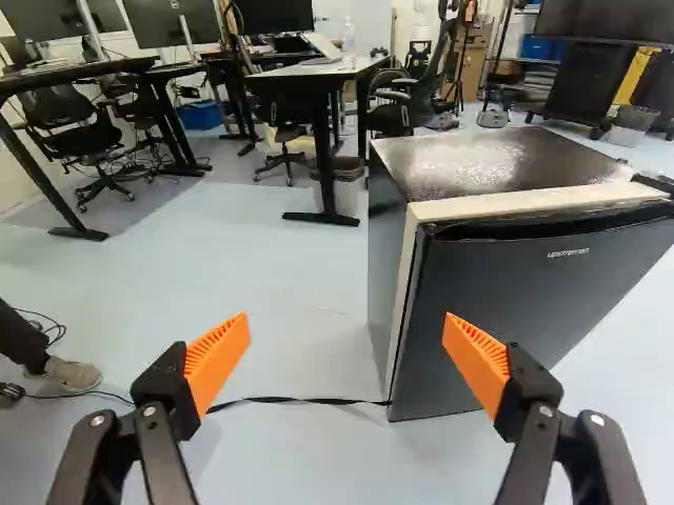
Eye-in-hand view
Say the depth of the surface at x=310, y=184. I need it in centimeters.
229.7 centimeters
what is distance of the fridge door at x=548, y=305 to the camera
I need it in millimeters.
482 millimeters
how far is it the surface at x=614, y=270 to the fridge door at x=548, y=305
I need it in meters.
0.119 meters
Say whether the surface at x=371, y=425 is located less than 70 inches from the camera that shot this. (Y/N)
Y
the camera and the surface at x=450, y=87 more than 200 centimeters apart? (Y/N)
Y
